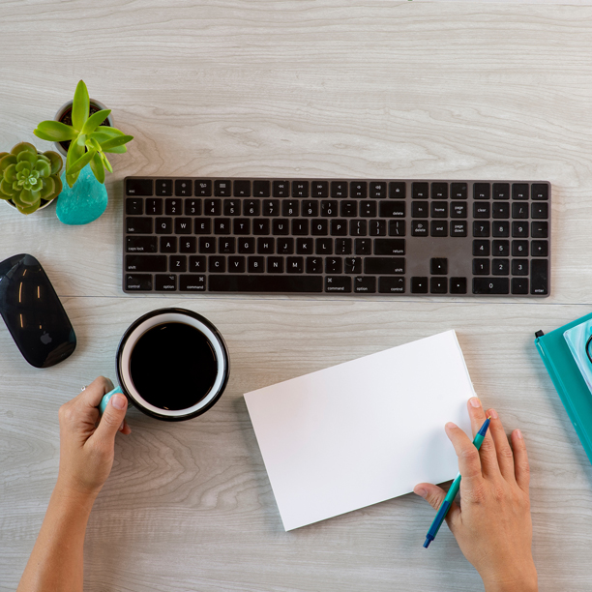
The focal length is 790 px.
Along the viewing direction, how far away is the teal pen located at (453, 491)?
Close to 74.8 centimeters.
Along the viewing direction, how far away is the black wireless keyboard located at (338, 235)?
Close to 77.3 centimeters.
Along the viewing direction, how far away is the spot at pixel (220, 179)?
Close to 77.4 centimeters.
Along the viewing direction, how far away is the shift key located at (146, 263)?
Close to 76.9 centimeters.
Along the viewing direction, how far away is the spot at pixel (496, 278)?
Close to 76.9 centimeters.
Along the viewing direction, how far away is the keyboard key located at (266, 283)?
Close to 77.1 centimeters.
